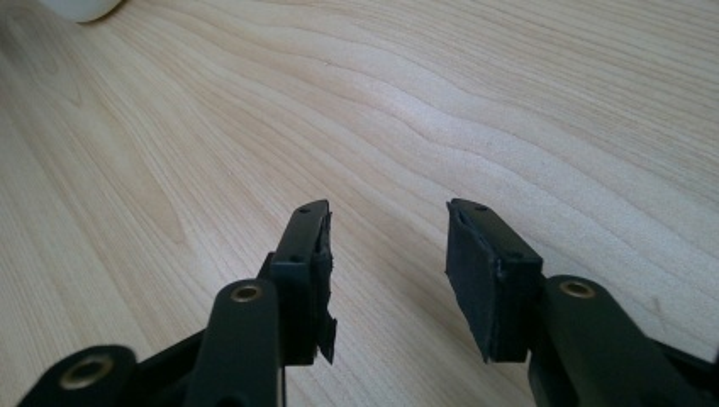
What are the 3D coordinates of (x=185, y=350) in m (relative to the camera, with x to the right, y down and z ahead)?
(-0.031, 0.026, 0.065)

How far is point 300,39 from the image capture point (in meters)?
0.20

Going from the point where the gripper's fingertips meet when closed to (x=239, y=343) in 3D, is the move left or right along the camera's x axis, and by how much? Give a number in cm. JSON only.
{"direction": "left", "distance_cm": 2.7}

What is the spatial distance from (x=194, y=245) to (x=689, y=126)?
20.5 centimetres

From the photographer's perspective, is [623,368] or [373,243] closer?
[623,368]

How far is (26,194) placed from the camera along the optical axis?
22.0 cm

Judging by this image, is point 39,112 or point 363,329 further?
point 39,112

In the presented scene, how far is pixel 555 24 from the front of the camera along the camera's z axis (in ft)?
0.52

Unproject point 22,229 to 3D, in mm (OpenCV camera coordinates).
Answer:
(-192, 15, 210)

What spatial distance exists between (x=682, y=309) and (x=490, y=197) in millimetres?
67

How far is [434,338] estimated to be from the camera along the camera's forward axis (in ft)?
0.42

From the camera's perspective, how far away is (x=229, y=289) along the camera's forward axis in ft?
0.23

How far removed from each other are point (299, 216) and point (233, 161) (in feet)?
0.34

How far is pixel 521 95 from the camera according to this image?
153 mm

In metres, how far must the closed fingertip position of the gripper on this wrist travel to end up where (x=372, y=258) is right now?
0.04

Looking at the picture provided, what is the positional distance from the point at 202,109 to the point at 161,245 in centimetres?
7.7

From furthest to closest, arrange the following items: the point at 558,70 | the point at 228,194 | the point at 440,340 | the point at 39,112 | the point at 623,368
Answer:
the point at 39,112, the point at 228,194, the point at 558,70, the point at 440,340, the point at 623,368

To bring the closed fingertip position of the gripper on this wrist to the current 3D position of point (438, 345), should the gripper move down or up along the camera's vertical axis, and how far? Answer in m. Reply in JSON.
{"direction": "down", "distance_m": 0.043}

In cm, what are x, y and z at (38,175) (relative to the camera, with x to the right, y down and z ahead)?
(-19.5, -1.7, 22.3)

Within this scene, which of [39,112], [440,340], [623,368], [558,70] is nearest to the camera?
[623,368]

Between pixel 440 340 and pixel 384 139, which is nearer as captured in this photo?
pixel 440 340

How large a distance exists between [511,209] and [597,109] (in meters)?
0.05

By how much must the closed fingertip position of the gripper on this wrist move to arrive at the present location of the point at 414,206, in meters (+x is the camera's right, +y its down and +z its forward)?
(0.014, -0.005, 0.036)

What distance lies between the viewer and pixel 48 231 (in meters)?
0.20

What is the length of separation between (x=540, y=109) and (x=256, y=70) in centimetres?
14.4

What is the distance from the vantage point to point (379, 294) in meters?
0.14

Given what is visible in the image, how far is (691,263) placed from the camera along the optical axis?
116 millimetres
